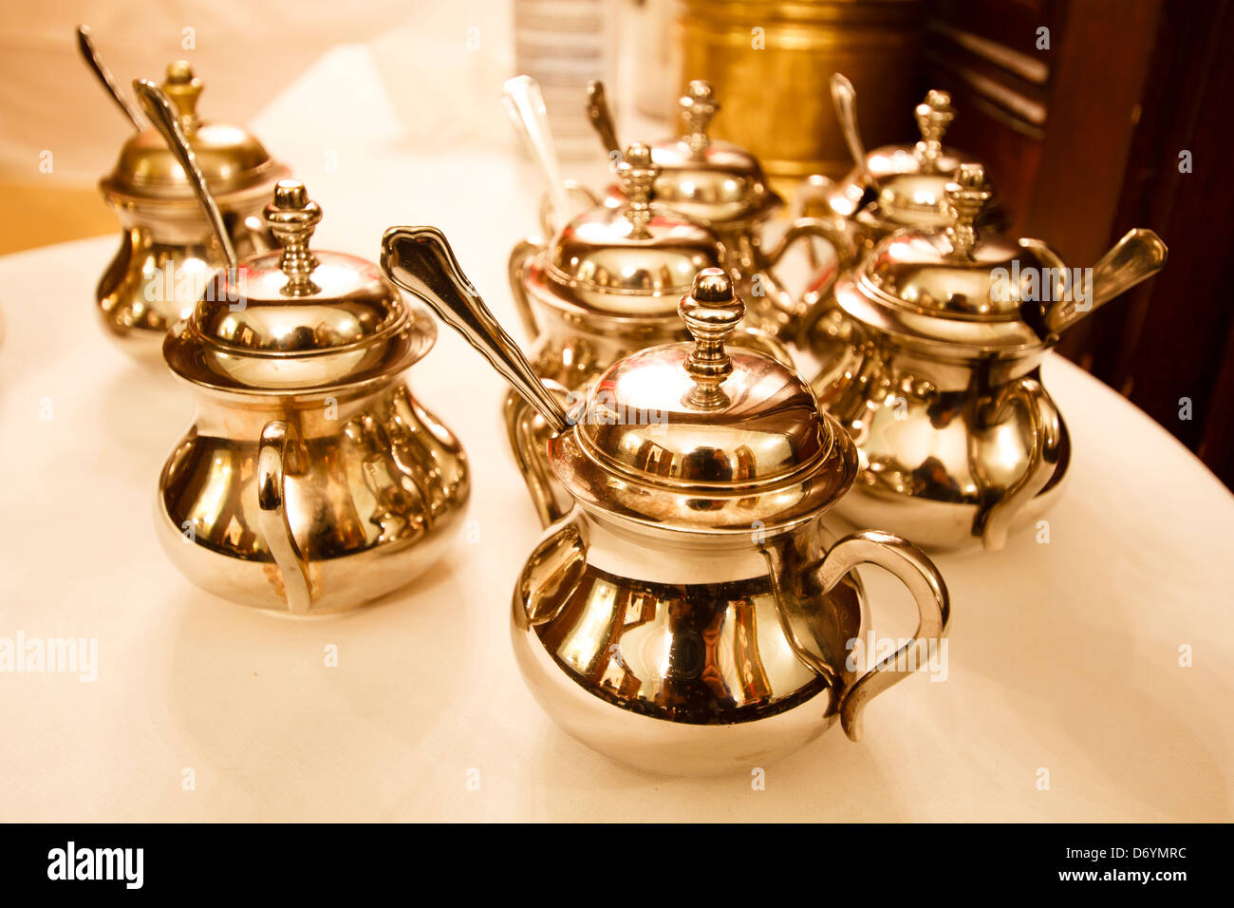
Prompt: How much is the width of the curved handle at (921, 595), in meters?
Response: I'd estimate 0.034 m.

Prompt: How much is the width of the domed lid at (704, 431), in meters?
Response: I'd estimate 0.076 m.

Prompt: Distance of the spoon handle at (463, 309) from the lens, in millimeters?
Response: Looks like 443 mm.

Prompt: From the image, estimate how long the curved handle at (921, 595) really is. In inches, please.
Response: My estimate is 2.1 in.

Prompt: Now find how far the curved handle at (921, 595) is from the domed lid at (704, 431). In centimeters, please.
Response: Just about 7.1 cm.

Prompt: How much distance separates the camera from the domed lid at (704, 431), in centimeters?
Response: Depth: 42.2 cm.

